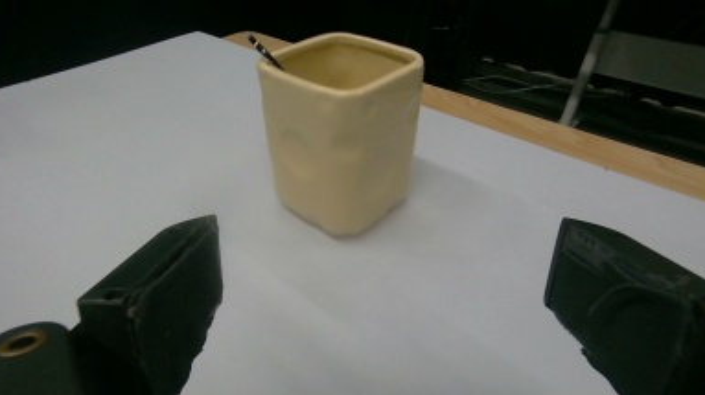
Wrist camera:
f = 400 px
The true width of the cup is 96 mm.
The longest visible dimension of the cup is 141 mm.
Measured from the camera, the cup is 220 mm away.
